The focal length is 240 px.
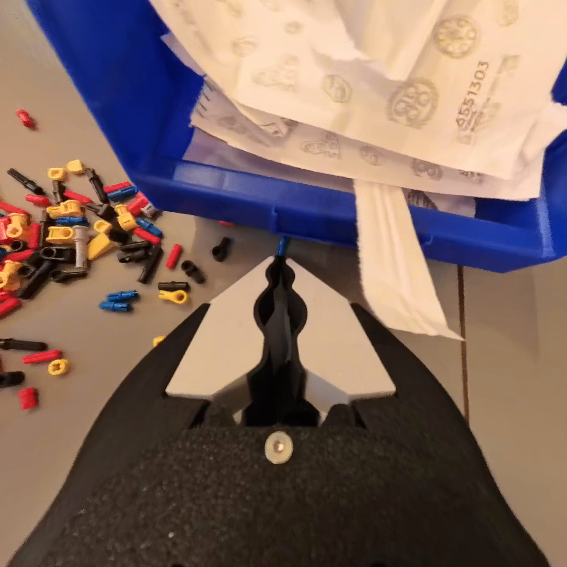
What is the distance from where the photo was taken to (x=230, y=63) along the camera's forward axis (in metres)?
0.100

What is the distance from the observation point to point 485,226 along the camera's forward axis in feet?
0.387

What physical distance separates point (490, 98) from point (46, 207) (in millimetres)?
235

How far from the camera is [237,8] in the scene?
0.344ft

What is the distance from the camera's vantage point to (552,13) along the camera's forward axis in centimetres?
9.2

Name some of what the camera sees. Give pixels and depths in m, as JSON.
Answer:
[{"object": "small blue pin", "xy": [281, 247], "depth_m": 0.151}]

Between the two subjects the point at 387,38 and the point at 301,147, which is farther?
the point at 301,147

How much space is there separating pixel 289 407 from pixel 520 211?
0.553 feet

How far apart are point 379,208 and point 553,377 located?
17.3 centimetres

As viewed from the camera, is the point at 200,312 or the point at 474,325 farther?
the point at 474,325

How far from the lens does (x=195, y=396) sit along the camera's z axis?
6.3 cm

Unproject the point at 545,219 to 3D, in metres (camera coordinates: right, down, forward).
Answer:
(0.133, -0.032, 0.121)

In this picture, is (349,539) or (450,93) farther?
(450,93)

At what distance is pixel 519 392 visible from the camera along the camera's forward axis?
15.3 centimetres

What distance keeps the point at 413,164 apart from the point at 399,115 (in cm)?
3.0

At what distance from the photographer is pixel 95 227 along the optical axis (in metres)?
0.144

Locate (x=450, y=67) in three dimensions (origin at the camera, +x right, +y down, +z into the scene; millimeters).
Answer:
(66, -85, 94)

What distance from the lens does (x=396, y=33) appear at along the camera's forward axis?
8.3 cm
